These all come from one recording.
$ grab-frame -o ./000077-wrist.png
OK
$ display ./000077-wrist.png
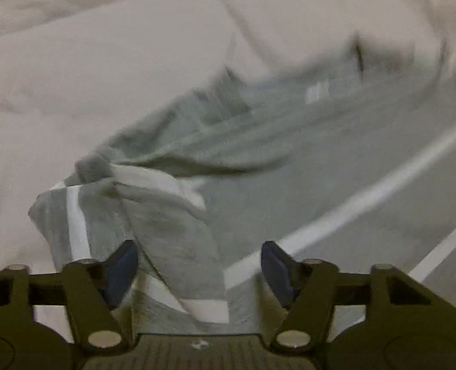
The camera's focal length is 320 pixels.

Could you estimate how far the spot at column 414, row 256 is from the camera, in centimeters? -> 22.1 centimeters
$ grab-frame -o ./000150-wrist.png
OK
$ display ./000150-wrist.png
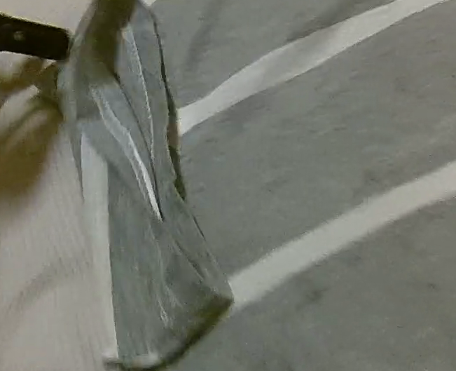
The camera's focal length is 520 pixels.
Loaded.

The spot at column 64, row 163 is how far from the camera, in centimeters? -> 21.2 centimeters
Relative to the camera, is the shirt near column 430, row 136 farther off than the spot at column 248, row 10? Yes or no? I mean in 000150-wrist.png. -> No
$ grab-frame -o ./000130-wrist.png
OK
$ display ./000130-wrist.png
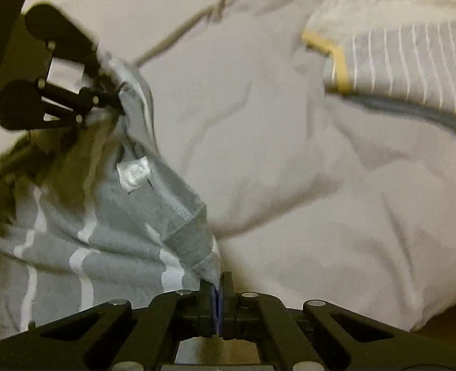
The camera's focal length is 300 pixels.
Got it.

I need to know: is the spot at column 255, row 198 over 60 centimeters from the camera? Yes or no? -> No
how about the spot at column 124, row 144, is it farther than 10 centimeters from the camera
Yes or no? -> Yes
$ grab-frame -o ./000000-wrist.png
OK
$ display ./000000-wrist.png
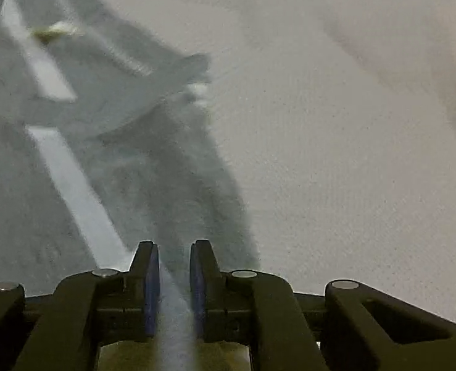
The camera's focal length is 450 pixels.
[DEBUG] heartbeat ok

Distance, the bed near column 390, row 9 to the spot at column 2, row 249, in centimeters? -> 23.2 centimeters
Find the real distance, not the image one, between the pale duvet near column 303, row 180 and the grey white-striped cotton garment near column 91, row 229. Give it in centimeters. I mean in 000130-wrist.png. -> 18.3 centimeters
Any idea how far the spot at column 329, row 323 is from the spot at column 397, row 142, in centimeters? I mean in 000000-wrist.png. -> 13.3 centimeters
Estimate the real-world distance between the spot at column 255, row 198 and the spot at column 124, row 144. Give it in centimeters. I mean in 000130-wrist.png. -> 13.8 centimeters
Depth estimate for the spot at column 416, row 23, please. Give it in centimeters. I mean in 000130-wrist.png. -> 29.0 centimeters
